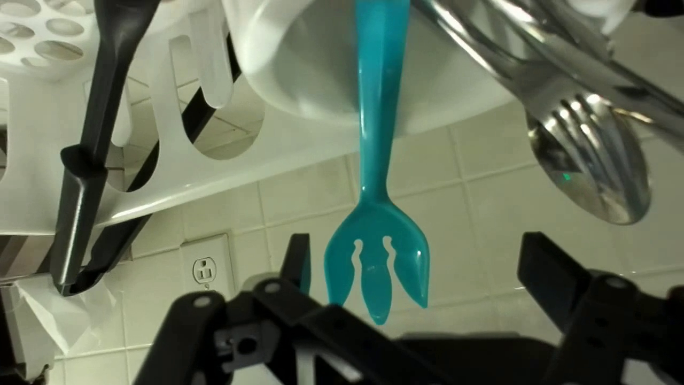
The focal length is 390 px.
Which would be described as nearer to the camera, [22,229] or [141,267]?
[22,229]

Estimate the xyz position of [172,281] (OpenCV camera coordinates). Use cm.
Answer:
(-20.9, 10.5, 47.8)

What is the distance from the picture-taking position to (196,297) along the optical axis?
0.10m

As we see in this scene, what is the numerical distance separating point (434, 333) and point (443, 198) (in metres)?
0.13

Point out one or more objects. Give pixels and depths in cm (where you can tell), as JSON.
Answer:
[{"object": "rounded white cup", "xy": [304, 69], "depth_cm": 15.1}, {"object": "teal-blue utensil", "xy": [377, 241]}]

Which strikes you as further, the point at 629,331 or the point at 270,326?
the point at 270,326

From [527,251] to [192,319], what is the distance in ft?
0.41

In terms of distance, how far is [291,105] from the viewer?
0.509 ft

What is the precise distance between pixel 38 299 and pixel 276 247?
22.5 centimetres

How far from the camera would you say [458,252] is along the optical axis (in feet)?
1.22

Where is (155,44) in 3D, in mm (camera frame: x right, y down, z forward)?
(-127, -101, 263)

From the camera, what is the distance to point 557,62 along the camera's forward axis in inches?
5.45

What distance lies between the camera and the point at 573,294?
12.6 cm

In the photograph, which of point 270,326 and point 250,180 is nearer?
point 270,326

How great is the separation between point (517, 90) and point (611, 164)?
4.3 cm

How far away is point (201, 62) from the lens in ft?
0.82

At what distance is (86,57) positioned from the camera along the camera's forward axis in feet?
0.88

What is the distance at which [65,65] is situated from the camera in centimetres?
27.2
